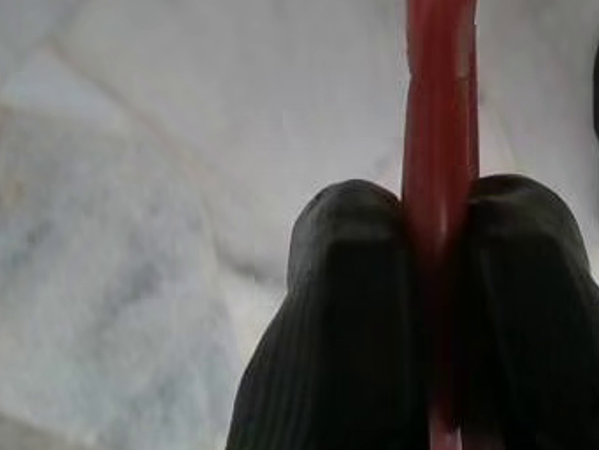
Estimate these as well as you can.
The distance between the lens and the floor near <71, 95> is 69.6 centimeters.
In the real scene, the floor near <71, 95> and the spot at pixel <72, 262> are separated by 16.5 centimeters, point to point.
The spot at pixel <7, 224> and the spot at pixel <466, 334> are 74.5 centimeters apart.
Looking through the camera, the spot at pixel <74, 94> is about 69.5 centimeters away.
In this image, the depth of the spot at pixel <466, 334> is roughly 7.2 centimeters.
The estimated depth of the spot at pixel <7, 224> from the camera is 75.0 centimeters.
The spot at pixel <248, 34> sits 63.2 centimeters from the camera.
